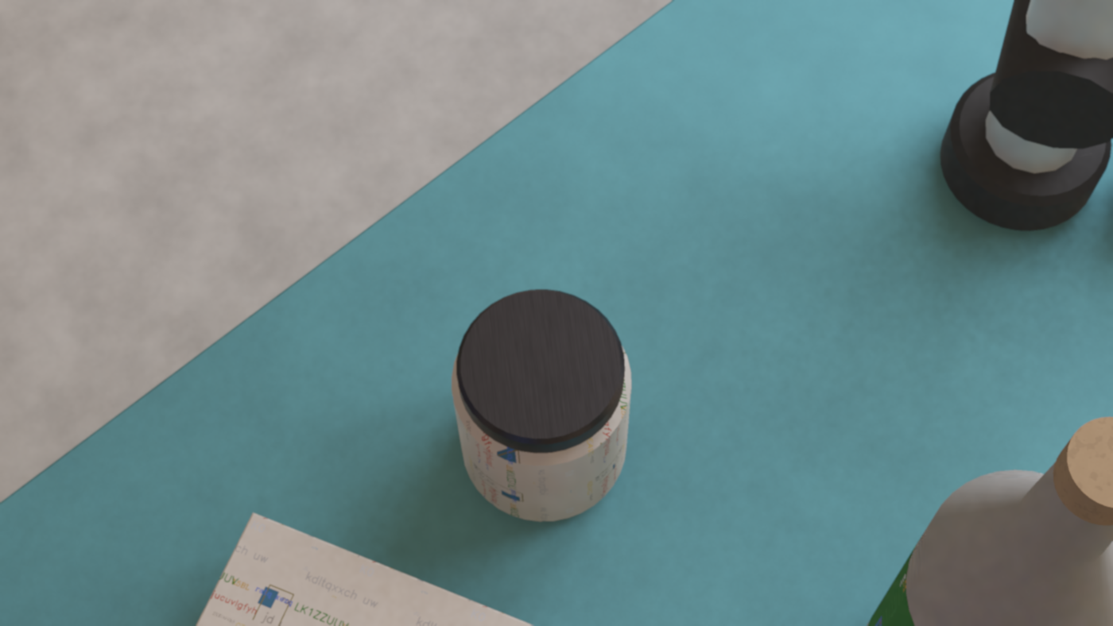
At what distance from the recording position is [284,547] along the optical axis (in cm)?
77.8

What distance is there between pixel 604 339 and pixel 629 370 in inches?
0.92

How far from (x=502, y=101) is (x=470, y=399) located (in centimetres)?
110.8

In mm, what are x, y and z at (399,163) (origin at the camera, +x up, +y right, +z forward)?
(157, -164, 1793)

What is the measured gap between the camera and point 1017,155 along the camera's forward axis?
0.865 meters

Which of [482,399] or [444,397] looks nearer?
[482,399]

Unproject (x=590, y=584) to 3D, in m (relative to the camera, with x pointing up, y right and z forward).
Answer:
(-0.130, 0.016, 0.822)

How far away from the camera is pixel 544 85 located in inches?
72.11

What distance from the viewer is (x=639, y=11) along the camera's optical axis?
1.870 meters

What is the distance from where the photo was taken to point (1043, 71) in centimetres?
78.0

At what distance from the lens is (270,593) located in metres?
0.769

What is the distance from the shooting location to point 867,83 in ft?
3.077

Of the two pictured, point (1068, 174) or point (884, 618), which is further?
point (1068, 174)

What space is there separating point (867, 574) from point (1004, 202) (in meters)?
0.205

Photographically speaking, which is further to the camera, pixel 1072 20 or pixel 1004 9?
pixel 1004 9

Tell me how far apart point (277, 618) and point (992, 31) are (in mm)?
505

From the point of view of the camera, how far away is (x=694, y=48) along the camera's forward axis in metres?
0.949
